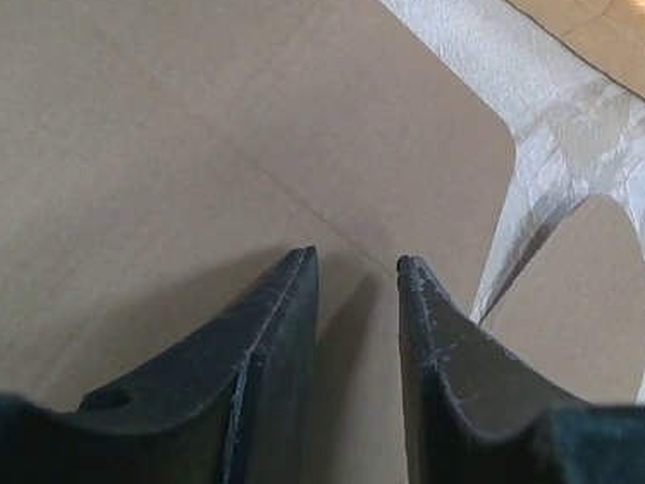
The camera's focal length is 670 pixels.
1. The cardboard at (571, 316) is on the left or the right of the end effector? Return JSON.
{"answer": "right"}
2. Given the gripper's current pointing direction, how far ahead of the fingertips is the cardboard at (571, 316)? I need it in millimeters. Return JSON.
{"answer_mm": 11}
